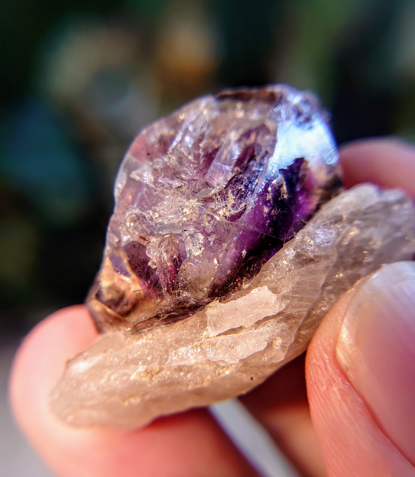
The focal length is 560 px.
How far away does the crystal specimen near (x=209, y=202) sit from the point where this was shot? 5.2 cm
